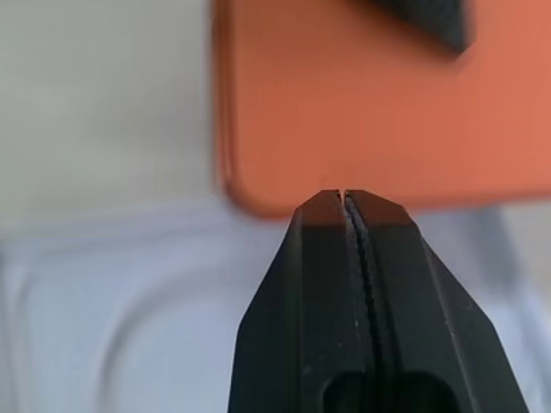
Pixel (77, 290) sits 15.9 cm from the camera.
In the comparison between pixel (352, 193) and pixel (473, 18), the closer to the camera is pixel (352, 193).
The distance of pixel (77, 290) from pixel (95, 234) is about 1.8 cm.
